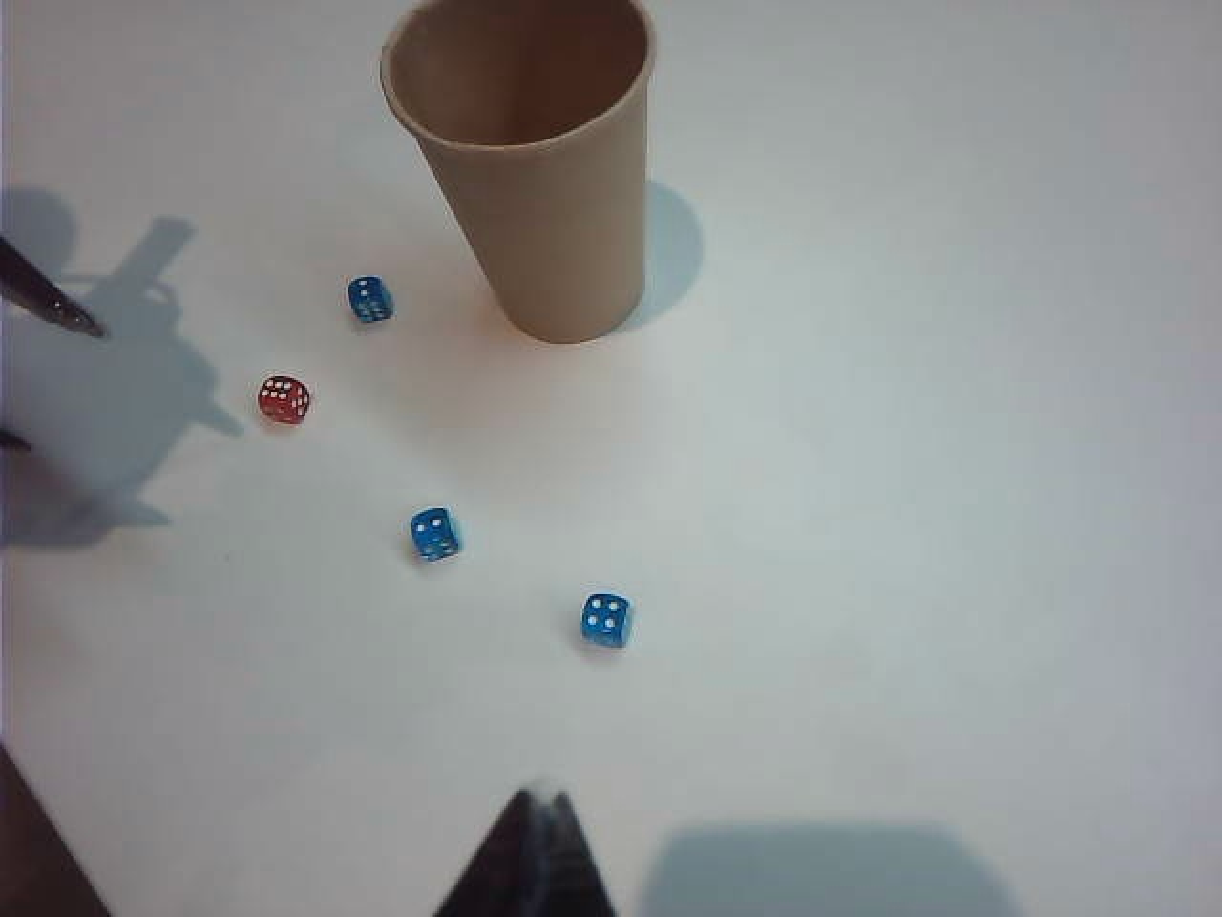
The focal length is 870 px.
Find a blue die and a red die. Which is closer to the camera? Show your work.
Blue die: pixel (608, 612), depth ≈ 23.7 cm
Red die: pixel (281, 396), depth ≈ 28.7 cm
Compare the depths: 23.7 < 28.7
Closer to the camera: blue die
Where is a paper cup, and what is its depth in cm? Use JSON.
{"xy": [520, 94], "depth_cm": 27.5}
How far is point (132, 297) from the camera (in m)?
0.333
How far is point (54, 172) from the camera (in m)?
0.375
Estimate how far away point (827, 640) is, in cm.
23.9
